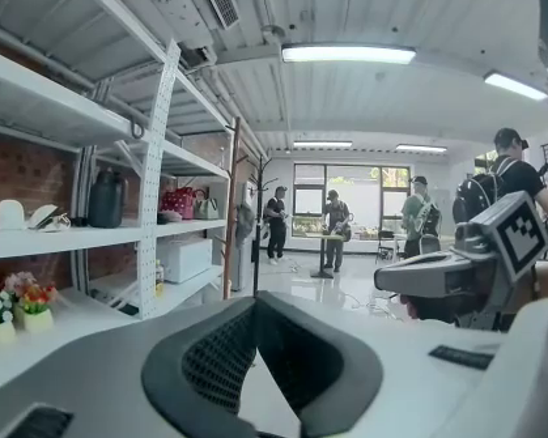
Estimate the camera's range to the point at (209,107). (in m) About 1.210 meters.
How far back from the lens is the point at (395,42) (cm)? It's 142.5 centimeters away.
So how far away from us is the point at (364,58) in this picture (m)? The depth is 1.338 meters.
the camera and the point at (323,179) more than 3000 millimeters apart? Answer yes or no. yes
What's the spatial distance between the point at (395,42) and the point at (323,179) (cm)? Somewhere around 394.3 centimeters.
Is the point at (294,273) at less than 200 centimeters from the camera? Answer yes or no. no
